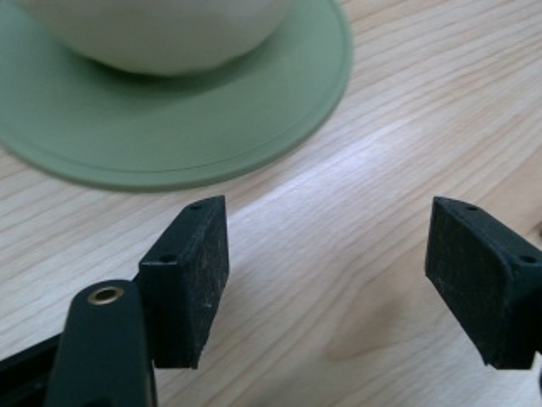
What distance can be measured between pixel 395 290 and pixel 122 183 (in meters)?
0.096

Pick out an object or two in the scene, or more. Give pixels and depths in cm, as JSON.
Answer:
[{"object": "green mat", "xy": [188, 128], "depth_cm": 13.7}, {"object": "bowl", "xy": [161, 34], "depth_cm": 10.8}]

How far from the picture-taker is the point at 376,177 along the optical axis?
5.27 inches

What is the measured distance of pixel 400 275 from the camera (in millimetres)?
116

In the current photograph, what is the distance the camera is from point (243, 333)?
107 mm

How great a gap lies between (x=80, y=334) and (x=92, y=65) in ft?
0.421

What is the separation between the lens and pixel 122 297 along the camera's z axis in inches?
2.53

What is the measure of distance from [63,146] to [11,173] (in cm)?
1.9

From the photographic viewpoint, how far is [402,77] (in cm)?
15.9

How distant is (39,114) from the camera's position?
0.456 ft

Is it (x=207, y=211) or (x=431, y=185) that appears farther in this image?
(x=431, y=185)

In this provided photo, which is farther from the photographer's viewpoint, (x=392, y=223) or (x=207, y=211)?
(x=392, y=223)

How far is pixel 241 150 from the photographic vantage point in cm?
13.4

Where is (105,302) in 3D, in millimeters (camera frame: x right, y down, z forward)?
(-28, 17, 64)

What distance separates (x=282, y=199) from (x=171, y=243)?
0.201ft

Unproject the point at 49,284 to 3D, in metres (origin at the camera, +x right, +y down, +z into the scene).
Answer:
(-0.066, 0.024, 0.113)

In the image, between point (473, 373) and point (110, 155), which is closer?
point (473, 373)

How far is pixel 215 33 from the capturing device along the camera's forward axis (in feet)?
0.371
